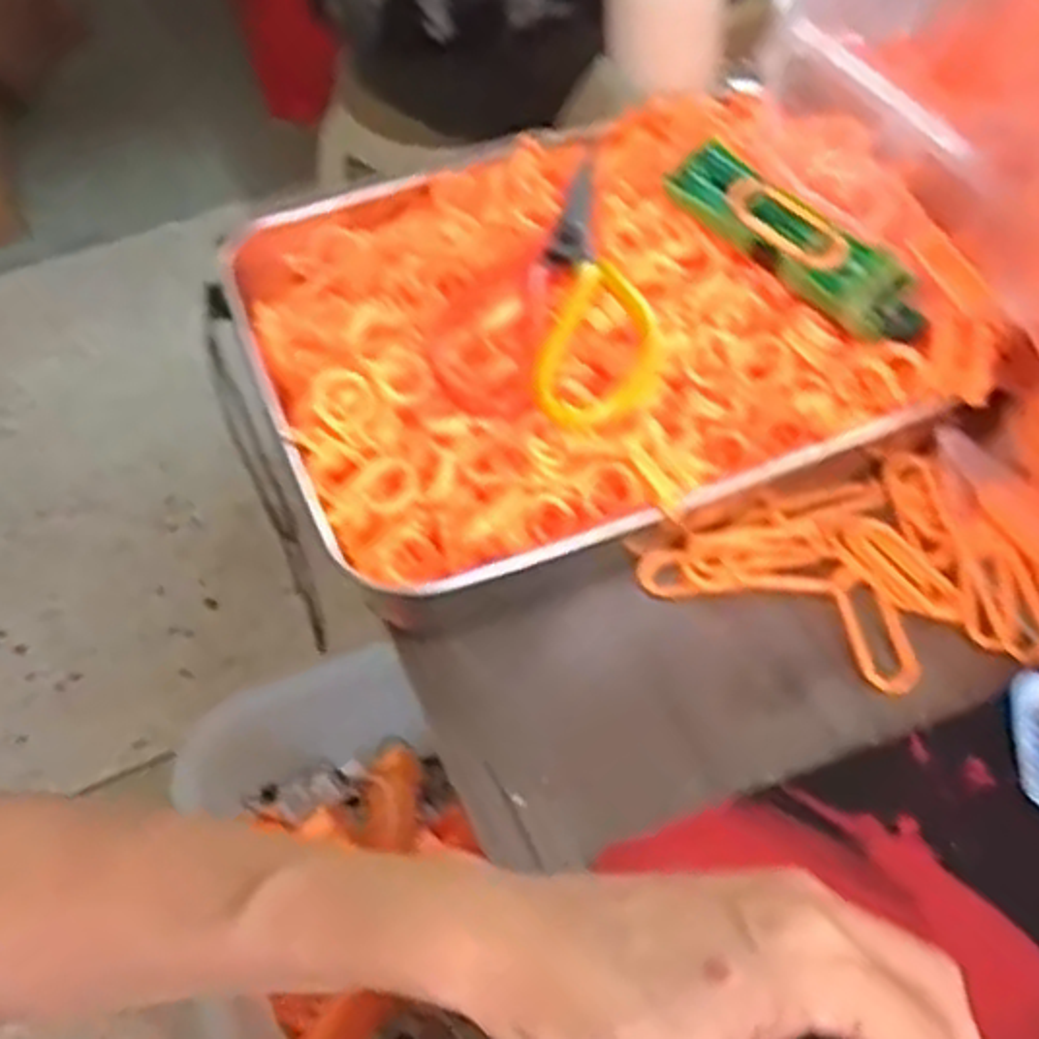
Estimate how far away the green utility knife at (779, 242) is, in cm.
49.4
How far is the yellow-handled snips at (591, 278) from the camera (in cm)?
48.9
